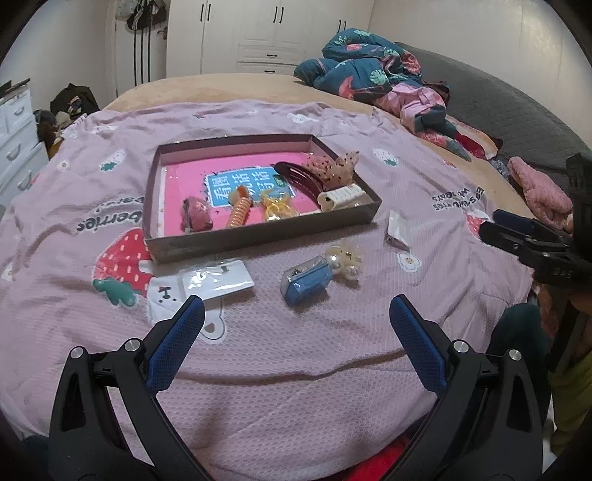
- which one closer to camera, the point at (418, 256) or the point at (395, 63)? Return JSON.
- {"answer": "point at (418, 256)"}
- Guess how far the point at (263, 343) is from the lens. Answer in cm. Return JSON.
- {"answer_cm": 17.8}
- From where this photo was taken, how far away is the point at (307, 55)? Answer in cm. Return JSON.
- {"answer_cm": 209.2}
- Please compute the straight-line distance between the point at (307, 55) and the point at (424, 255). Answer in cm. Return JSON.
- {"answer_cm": 282.9}
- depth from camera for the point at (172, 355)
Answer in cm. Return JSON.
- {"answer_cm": 7.2}
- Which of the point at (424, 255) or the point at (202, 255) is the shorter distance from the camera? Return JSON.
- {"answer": "point at (202, 255)"}
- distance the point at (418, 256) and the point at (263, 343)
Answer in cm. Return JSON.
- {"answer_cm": 23.0}
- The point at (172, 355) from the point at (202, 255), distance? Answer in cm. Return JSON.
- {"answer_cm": 16.8}
